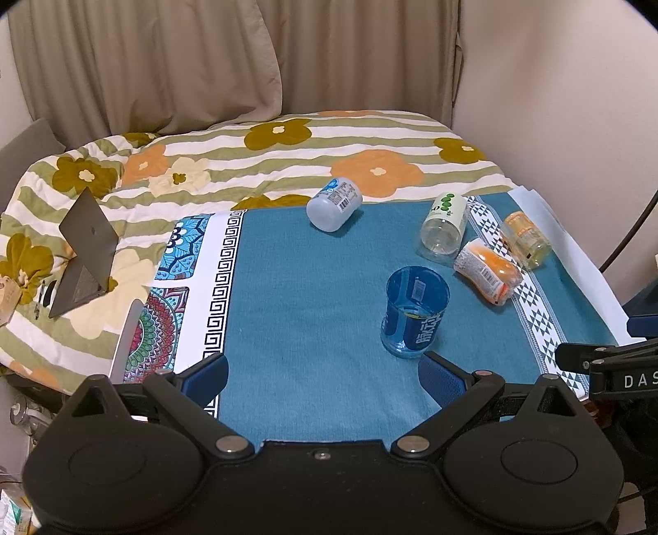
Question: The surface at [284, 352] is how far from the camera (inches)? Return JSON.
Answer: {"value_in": 14}

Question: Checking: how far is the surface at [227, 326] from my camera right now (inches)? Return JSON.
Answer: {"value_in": 15}

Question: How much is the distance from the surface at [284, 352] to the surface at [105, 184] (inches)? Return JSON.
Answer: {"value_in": 45}

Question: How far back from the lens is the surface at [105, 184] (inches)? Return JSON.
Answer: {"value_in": 38}

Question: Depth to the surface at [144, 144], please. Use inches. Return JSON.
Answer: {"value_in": 49}

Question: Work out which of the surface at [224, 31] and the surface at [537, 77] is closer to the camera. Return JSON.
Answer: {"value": "surface at [537, 77]"}

